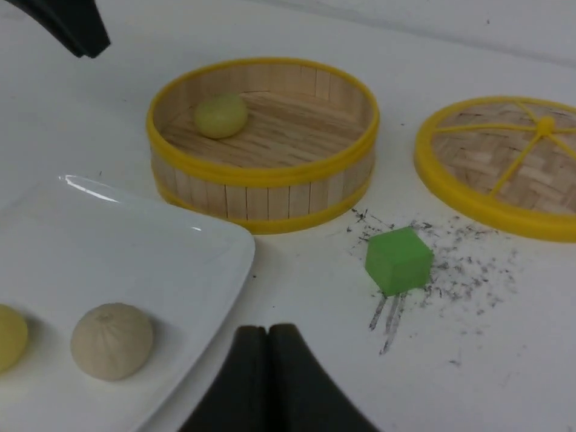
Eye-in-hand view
(1) Would you mind estimating how wide the bamboo steamer basket is?
1: 198 mm 2: 698 mm 3: 372 mm
Solution: 1
(2) Would you mind estimating how wide the green cube is?
1: 89 mm 2: 51 mm
Solution: 2
(3) Would you mind estimating how wide the beige bun is?
1: 92 mm 2: 154 mm 3: 55 mm
Solution: 3
(4) Tell me: the white plate or the beige bun, which is nearer the camera?
1: the beige bun 2: the white plate
Solution: 1
